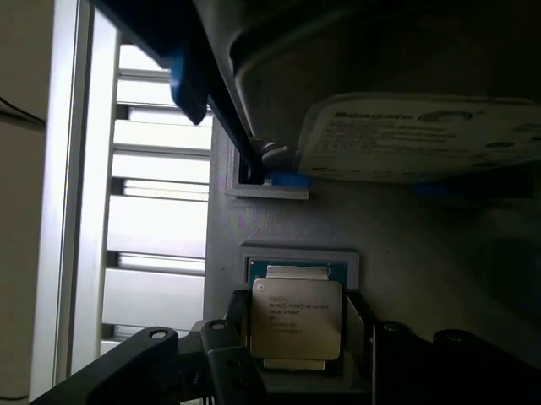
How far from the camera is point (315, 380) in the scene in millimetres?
147

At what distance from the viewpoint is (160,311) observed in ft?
0.57

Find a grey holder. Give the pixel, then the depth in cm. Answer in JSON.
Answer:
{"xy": [254, 229], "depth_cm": 16.5}

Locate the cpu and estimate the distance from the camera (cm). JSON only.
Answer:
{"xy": [296, 321], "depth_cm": 14.1}

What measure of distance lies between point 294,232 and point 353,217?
0.03 m

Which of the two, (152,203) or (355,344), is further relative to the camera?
(152,203)

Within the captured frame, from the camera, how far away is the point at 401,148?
7.8cm

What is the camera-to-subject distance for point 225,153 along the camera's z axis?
167 mm

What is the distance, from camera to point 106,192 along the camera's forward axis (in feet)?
0.57

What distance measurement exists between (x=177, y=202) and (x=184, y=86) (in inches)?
5.46

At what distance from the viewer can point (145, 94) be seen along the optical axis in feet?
0.57

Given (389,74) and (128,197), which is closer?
(389,74)

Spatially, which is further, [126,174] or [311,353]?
[126,174]

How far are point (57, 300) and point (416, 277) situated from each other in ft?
0.61

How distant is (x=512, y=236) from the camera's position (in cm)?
16.1

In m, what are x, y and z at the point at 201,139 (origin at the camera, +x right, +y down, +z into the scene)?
(-0.035, -0.035, 0.173)

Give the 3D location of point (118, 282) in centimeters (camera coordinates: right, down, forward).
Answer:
(-8.0, 4.0, 17.5)

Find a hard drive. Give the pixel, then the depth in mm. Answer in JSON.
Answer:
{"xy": [423, 139], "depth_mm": 69}

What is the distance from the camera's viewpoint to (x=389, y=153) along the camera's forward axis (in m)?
0.09

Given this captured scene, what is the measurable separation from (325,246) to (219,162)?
0.07 m
